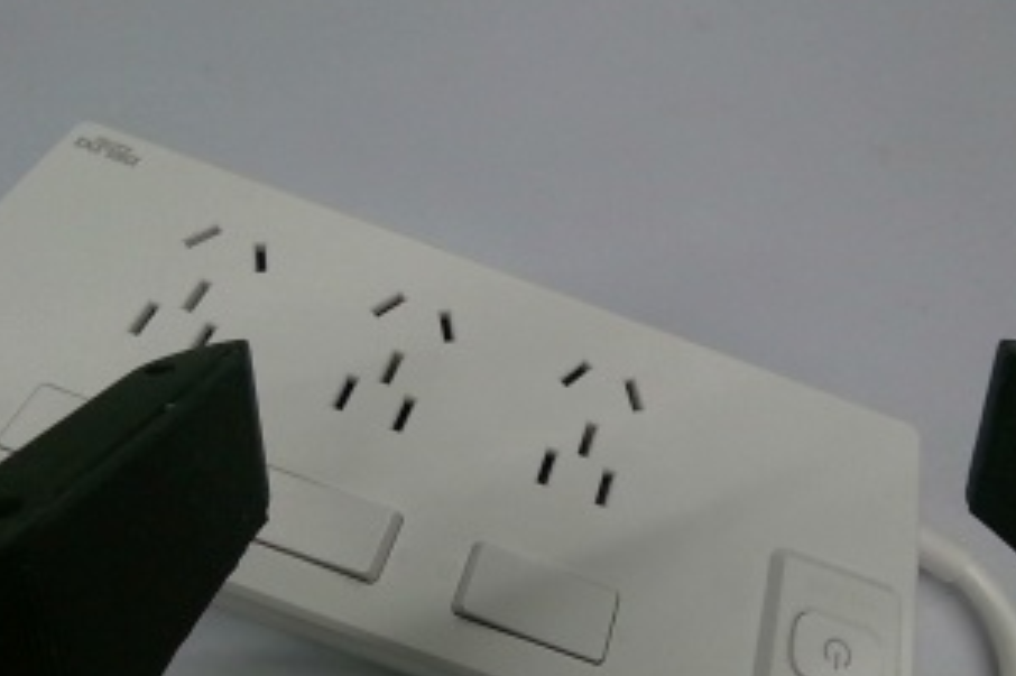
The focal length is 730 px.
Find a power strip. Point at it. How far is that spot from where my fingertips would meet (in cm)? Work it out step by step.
Where the fingertips would meet: at (633, 373), depth ≈ 11.2 cm
Power strip: at (590, 529), depth ≈ 14.6 cm
Forward = object depth − fingertip depth = 14.6 − 11.2 = 3.4 cm
Right of the fingertips ≈ -0.6 cm
Down from the fingertips ≈ 3.2 cm
Total distance = √(forward² + right² + down²) = √(3.4² + (-0.6)² + 3.2²) = 4.7 cm
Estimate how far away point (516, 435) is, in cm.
15.3
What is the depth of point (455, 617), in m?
0.133
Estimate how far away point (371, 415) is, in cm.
14.9
